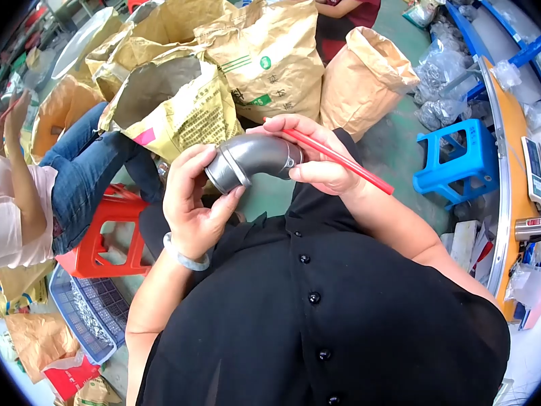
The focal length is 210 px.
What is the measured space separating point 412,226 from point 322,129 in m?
0.189

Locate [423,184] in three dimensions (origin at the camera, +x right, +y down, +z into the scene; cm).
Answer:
(86.3, -10.5, 93.5)

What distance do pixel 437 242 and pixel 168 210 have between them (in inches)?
14.93

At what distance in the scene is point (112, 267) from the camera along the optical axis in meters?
0.722

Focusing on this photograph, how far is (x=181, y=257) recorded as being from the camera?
21.6 centimetres

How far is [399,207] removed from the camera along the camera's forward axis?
0.838 feet

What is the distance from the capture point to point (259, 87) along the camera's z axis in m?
0.615

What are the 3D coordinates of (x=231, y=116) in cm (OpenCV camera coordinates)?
(-12.0, -26.2, 58.6)

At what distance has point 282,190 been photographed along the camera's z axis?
0.981 metres

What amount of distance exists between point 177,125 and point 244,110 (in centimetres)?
36.1

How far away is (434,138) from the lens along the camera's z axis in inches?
32.60

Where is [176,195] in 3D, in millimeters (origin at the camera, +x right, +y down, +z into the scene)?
(-88, -6, 180)

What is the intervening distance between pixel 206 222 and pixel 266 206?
0.737 metres

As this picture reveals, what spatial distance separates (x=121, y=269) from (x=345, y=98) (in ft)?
3.843

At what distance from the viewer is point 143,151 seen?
0.540 m

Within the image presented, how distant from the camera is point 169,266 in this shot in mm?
223

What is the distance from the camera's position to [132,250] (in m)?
0.713

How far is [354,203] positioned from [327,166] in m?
0.080
